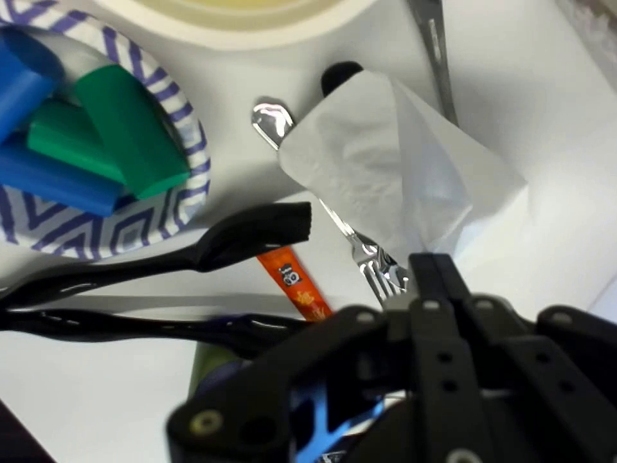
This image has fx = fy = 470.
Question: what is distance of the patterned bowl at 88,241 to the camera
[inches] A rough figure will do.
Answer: 11 inches

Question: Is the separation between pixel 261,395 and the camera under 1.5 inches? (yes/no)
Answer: No

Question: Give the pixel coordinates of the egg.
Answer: This photo doesn't show any egg.

